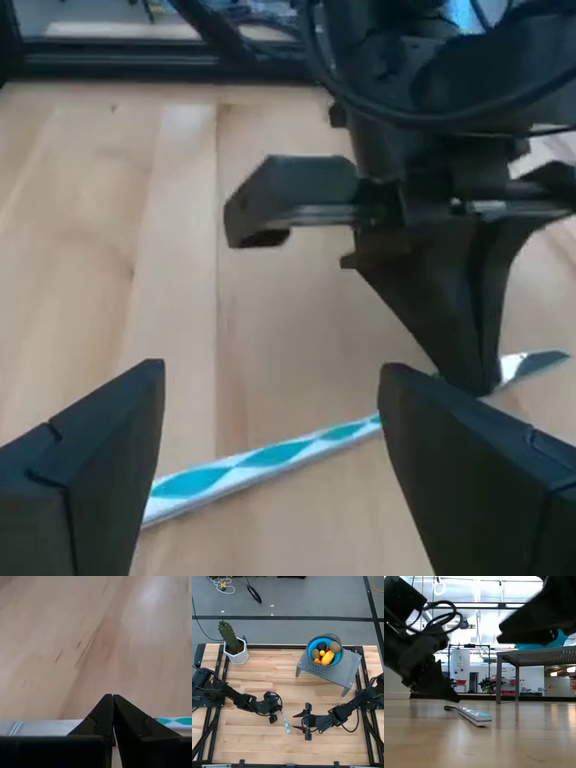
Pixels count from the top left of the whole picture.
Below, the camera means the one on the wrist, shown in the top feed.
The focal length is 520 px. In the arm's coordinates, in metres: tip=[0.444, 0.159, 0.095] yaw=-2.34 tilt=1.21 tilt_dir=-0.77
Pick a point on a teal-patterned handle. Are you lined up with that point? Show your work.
Teal-patterned handle: at (255, 465)
Spot straight below the gripper: (261, 575)
Offset right in the image ≈ -0.002 m
Offset up in the image ≈ 0.038 m
Image right, in the arm's axes = (cos(yaw), sin(yaw)) = (cos(-2.34), sin(-2.34)) = (-0.696, -0.718)
Image up, in the arm's axes = (-sin(yaw), cos(yaw)) = (0.718, -0.696)
Move = offset right · image right + offset up · image up = -0.002 · (-0.696, -0.718) + 0.038 · (0.718, -0.696) = (0.029, -0.025) m
Target = tip + move = (0.444, 0.159) + (0.029, -0.025) = (0.473, 0.134) m
Distance to move = √(0.029² + (-0.025)²) = 0.038 m
Lined up (within 0.02 m)? 0.038 ≥ 0.02, so no
